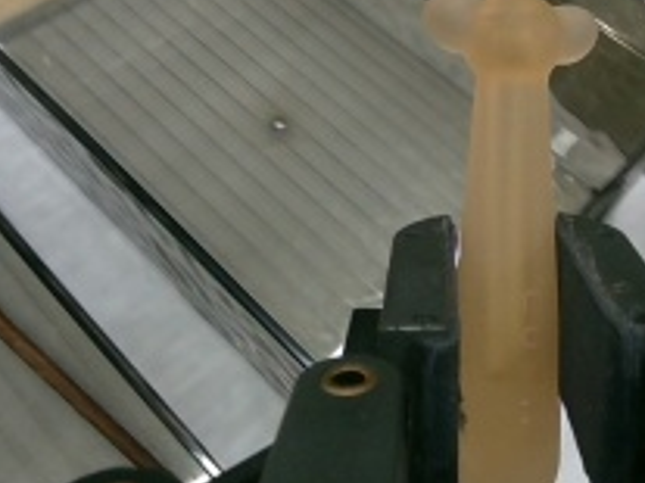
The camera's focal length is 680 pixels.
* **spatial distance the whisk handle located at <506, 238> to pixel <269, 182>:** 20 centimeters
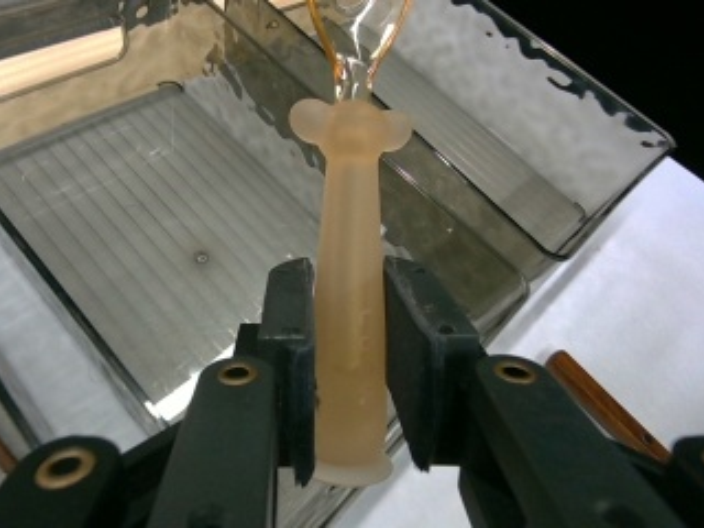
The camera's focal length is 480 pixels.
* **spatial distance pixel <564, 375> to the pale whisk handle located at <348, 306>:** 23 centimeters
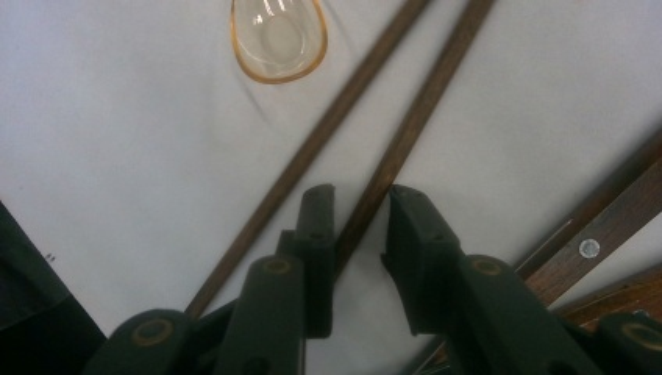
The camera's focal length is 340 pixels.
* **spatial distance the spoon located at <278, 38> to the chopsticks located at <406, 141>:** 5 centimeters
